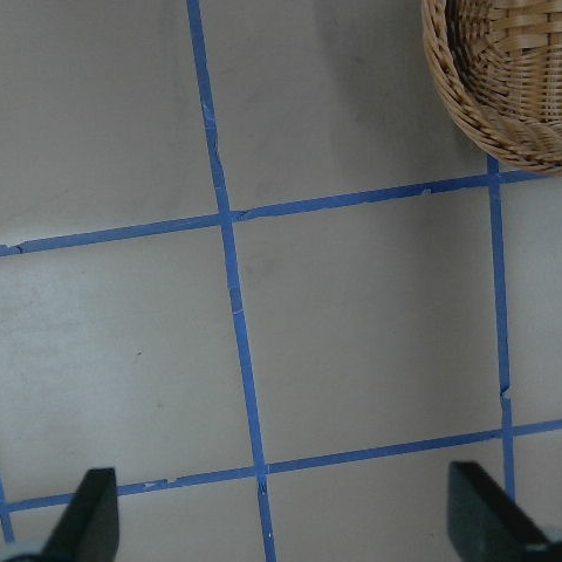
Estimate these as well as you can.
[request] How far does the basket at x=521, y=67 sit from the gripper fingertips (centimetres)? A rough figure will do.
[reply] It's 43 cm.
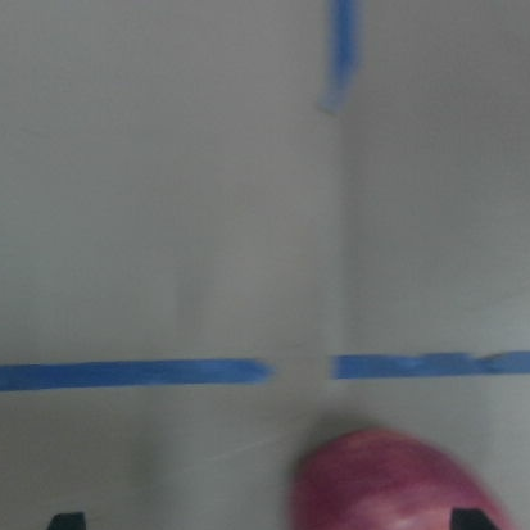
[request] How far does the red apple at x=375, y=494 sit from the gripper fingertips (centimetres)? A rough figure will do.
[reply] It's 6 cm.
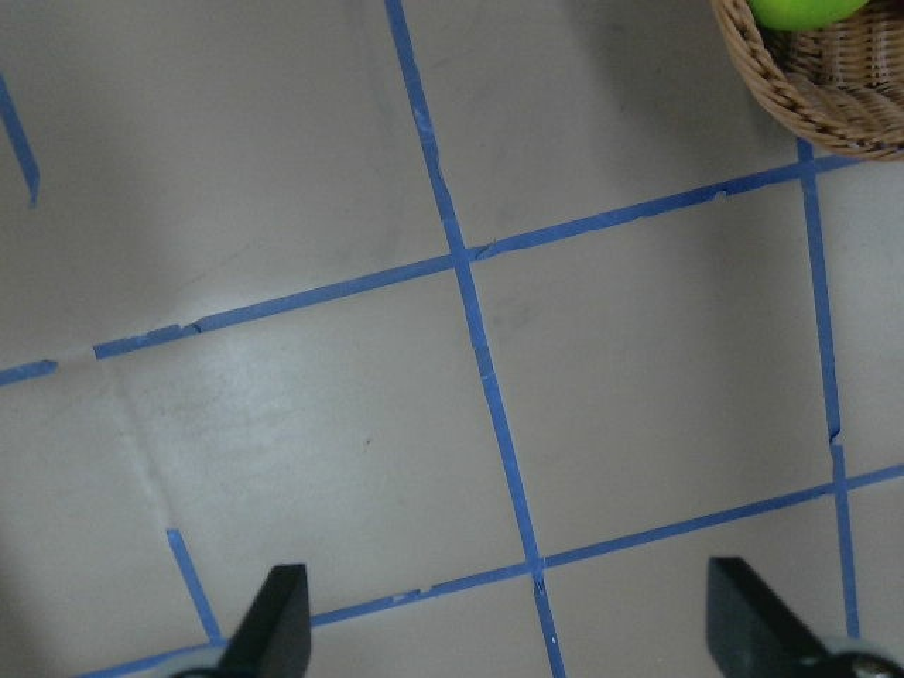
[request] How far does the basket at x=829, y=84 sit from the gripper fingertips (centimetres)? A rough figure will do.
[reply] It's 39 cm.
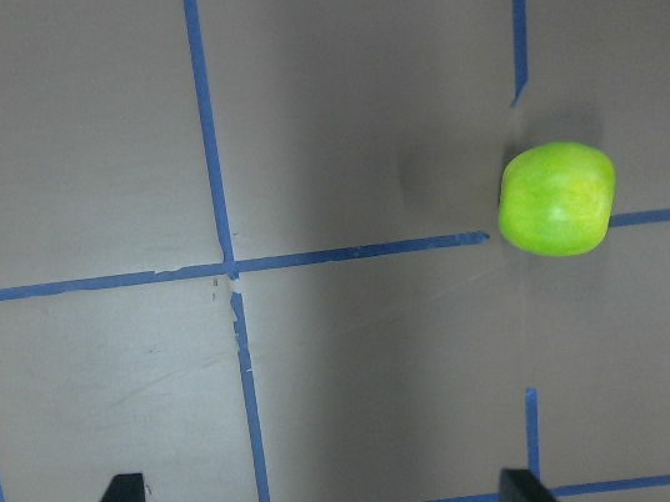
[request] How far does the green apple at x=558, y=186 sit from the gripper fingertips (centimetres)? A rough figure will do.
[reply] It's 31 cm.
